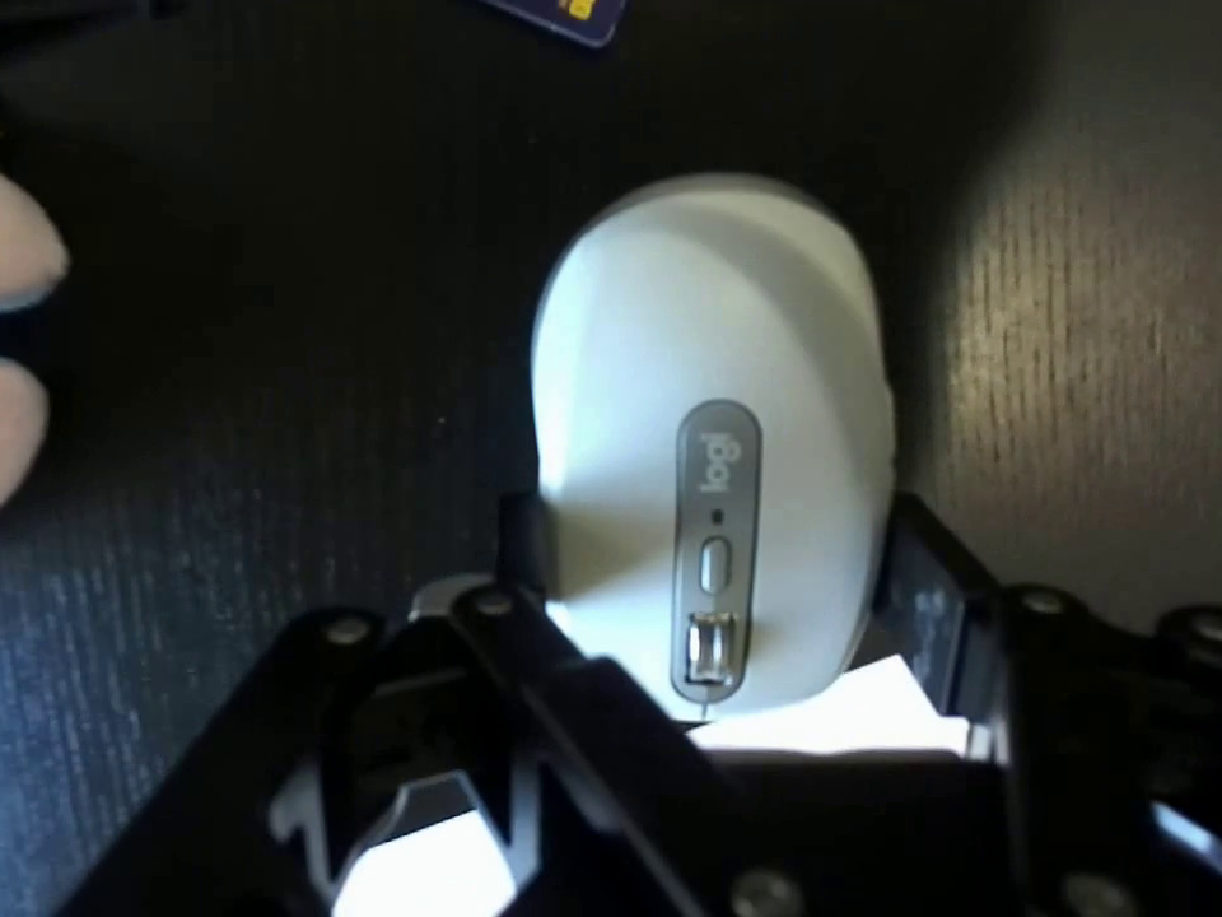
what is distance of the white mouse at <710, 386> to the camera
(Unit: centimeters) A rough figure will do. 16 cm from the camera.
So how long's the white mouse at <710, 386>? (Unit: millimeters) around 94 mm
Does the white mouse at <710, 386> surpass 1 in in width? yep
